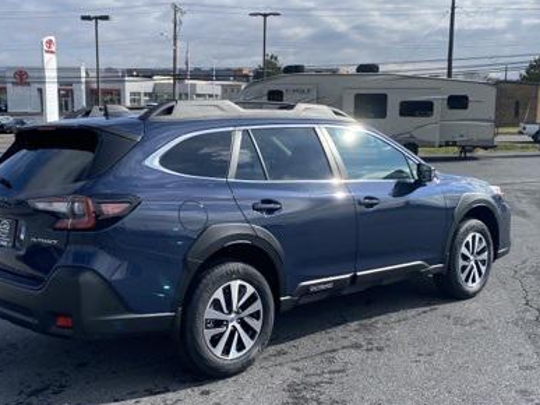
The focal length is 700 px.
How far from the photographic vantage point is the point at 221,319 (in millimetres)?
4399

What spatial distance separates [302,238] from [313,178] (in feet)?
1.59

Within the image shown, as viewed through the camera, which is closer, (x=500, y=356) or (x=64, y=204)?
(x=64, y=204)

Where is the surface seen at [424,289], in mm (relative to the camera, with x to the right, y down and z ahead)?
(1479, 835, 6747)

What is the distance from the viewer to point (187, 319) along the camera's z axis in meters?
4.24

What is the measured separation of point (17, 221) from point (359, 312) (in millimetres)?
3039

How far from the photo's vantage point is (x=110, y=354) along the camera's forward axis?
16.3ft

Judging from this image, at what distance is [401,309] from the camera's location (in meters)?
6.10

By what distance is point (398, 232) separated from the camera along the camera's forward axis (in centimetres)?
556

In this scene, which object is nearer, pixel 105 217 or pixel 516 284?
pixel 105 217

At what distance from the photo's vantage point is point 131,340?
17.3ft

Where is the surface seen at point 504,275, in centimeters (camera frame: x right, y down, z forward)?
(248, 78, 749)

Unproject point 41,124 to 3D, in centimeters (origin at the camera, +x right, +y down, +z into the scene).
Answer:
(-152, -51, 463)

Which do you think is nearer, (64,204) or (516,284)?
(64,204)

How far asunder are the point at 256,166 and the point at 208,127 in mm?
416

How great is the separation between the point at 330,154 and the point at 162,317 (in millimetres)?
1861

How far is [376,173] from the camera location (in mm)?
5539

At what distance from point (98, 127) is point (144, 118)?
12.1 inches

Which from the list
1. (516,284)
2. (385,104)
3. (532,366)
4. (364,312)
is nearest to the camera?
(532,366)

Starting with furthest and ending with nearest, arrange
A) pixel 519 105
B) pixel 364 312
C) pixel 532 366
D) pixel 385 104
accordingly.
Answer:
pixel 519 105 > pixel 385 104 > pixel 364 312 > pixel 532 366

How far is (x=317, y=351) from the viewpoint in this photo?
5049mm

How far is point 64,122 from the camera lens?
4.60m

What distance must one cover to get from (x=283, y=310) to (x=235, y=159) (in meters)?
1.09
